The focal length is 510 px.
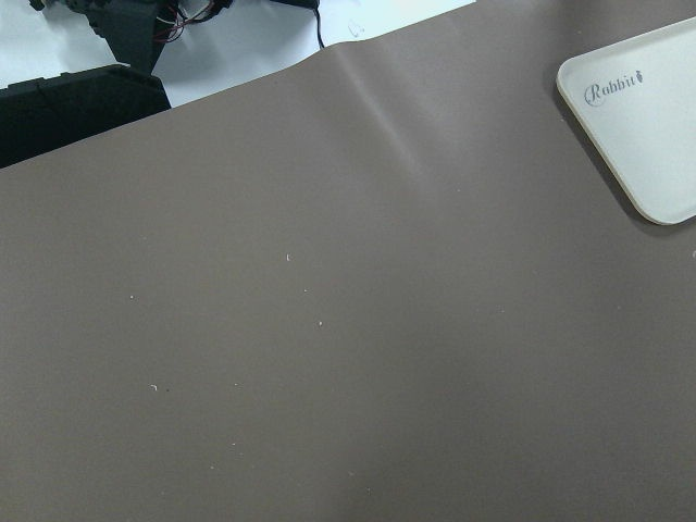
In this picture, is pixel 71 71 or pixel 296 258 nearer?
pixel 296 258

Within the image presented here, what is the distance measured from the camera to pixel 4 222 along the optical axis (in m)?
0.476

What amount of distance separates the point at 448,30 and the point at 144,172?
1.249 feet

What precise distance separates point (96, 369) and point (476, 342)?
0.344m

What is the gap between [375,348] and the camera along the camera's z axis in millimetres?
468

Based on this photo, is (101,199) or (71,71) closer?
(101,199)

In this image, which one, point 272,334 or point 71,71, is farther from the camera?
point 71,71

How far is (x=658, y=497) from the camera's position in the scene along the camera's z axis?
445 millimetres

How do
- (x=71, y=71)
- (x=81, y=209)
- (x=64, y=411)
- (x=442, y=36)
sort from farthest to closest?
(x=71, y=71), (x=442, y=36), (x=81, y=209), (x=64, y=411)

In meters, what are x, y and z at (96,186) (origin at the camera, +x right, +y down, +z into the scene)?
(-0.247, -0.076, 0.495)

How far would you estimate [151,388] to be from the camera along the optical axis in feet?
1.442

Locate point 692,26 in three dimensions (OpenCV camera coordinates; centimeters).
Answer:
(42.8, -29.6, 62.5)

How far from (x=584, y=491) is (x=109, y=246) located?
48.5 cm

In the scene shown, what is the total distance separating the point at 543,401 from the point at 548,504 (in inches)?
3.38

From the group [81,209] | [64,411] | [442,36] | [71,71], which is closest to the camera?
[64,411]

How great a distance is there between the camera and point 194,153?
51.6 centimetres

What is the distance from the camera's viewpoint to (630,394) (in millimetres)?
473

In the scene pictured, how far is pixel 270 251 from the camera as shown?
489 millimetres

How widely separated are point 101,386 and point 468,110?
0.460 meters

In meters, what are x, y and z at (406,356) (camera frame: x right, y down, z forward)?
(0.053, 0.085, 0.467)

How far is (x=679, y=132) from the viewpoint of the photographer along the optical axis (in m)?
0.574

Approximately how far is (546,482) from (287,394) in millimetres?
239

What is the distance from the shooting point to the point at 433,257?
501 mm
